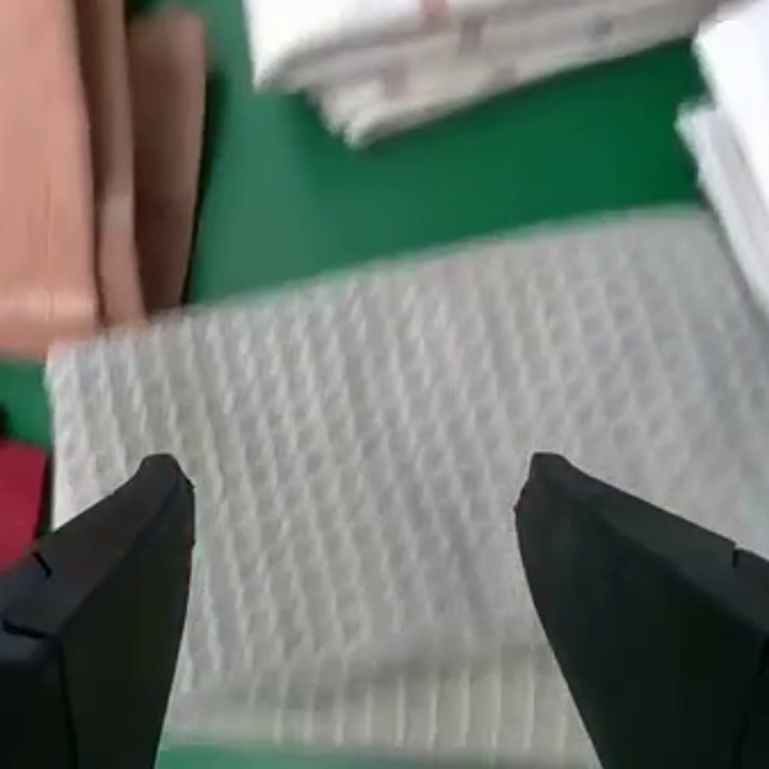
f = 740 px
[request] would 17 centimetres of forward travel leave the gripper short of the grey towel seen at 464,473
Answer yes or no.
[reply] No
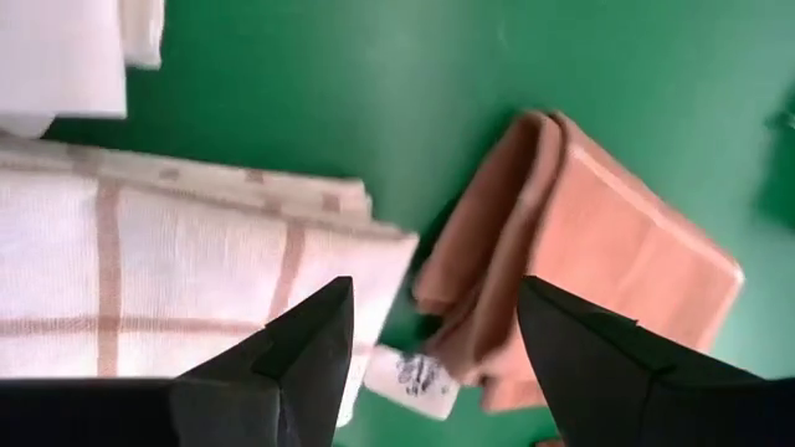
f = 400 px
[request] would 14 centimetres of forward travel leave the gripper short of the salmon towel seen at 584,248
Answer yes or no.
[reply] No
